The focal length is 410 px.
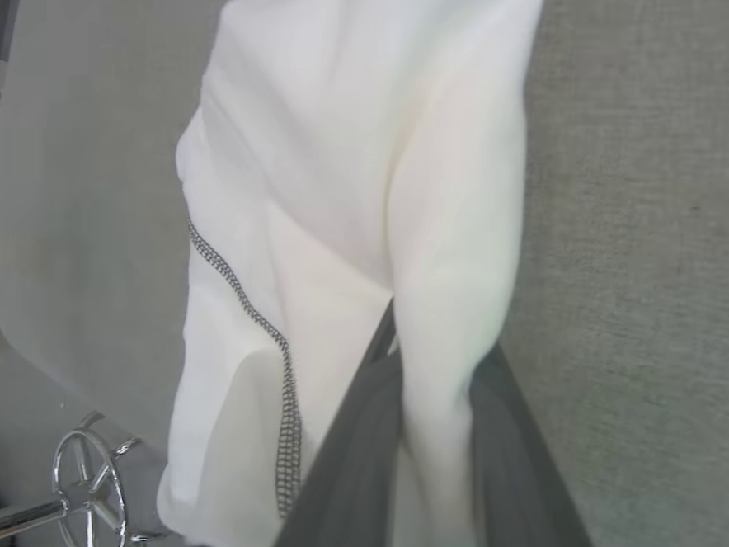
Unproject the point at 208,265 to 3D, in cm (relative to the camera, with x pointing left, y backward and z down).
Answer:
(6.1, -17.0, -0.3)

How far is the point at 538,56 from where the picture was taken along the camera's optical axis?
4.83 inches

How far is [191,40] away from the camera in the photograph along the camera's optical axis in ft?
0.707

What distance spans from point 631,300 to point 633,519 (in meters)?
0.068

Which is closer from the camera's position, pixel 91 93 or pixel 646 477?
pixel 646 477

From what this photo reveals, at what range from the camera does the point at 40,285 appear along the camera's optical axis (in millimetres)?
310

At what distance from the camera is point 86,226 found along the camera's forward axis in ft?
0.883

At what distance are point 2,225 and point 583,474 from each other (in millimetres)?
443

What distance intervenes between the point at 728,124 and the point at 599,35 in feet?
0.152

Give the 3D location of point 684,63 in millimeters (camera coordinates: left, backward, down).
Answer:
(-91, -102, -60)

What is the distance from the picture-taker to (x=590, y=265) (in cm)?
11.8

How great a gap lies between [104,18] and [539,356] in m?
0.325

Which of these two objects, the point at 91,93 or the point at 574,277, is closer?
the point at 574,277

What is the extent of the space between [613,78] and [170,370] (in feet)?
0.780

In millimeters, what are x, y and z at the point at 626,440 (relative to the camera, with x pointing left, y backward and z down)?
(-80, -116, 52)

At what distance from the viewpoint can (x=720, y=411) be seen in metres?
0.102

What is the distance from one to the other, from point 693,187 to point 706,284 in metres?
0.028

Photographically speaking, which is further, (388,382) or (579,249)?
(579,249)

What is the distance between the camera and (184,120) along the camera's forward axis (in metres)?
0.216

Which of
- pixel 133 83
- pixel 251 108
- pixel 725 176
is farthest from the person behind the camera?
pixel 133 83

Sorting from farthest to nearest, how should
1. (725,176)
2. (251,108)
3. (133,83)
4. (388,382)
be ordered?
(133,83) > (251,108) > (725,176) > (388,382)

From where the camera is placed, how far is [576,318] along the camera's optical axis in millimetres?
121

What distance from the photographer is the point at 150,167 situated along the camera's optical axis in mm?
231
